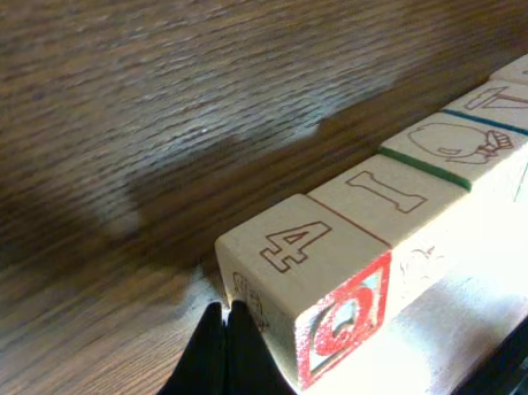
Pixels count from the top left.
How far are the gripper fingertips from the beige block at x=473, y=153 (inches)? 3.2
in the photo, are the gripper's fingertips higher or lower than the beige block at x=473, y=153 lower
